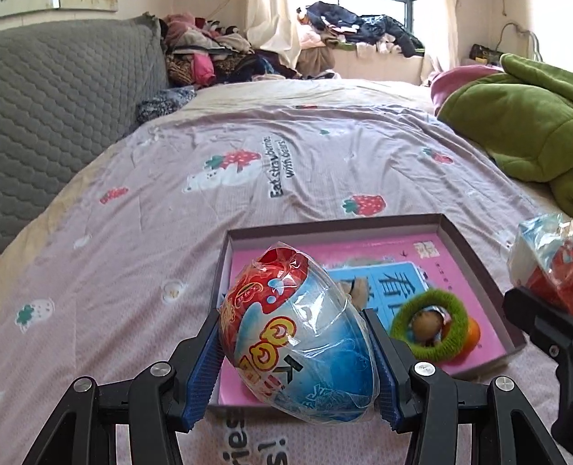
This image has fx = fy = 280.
Prompt: How far away does the point at (330, 377) sit from the point where this was shot?
Response: 2.8 inches

Prompt: Which of the point at (397, 249) or the point at (282, 141) is the shorter distance from the camera?
Response: the point at (397, 249)

Prompt: Based on this photo, what's the distance between the point at (282, 141) and the point at (397, 249)?
Response: 15.9 inches

Prompt: Give an estimate of the distance between the point at (393, 285) and the point at (330, 377).
Response: 9.9 inches

Prompt: Tell me the distance from the camera to the point at (459, 261).
Response: 12.2 inches

Prompt: Relative to the point at (393, 285), how far back does the point at (231, 87) sit?
Response: 42.9 inches

Prompt: Please report the distance between the lens and the point at (421, 52).
Response: 87.8 inches

